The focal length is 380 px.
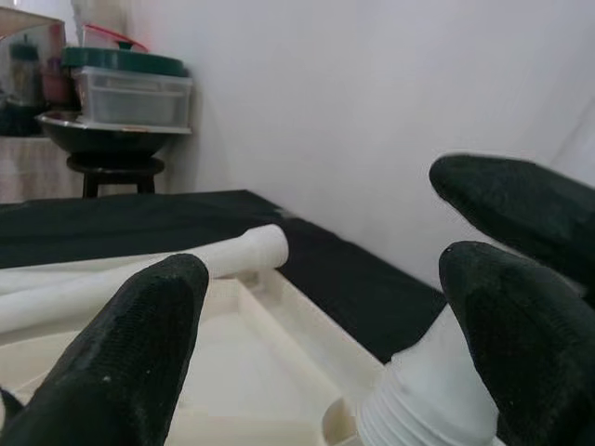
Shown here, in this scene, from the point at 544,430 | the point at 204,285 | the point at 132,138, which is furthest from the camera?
the point at 132,138

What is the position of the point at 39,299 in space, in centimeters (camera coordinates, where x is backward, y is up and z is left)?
(-33.8, -7.1, 23.3)

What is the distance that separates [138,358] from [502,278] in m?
0.07

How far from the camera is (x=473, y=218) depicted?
5.27 inches

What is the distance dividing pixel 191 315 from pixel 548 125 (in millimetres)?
523

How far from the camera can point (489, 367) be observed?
0.08m

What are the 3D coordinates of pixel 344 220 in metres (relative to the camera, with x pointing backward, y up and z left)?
(-0.736, 0.001, -0.085)

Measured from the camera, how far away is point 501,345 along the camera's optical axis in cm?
7.5

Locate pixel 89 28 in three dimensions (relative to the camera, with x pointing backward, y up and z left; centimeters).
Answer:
(-109.4, 55.9, 61.0)

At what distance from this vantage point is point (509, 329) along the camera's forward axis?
7.3 cm

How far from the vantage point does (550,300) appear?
0.07 meters

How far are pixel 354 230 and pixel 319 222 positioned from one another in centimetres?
9.9

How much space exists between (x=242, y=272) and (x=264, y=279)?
2.8cm

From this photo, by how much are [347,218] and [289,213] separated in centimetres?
17.1

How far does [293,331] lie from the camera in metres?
0.40

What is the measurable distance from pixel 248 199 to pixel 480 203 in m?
0.79

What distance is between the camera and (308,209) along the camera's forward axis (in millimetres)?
813

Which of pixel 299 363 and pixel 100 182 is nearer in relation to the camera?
pixel 299 363

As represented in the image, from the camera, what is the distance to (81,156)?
1.03m

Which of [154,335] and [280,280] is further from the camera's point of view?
[280,280]

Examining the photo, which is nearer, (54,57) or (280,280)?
(280,280)

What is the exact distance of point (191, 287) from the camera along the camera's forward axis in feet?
0.29

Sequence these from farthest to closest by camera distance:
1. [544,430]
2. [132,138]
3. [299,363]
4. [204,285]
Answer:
[132,138]
[299,363]
[204,285]
[544,430]
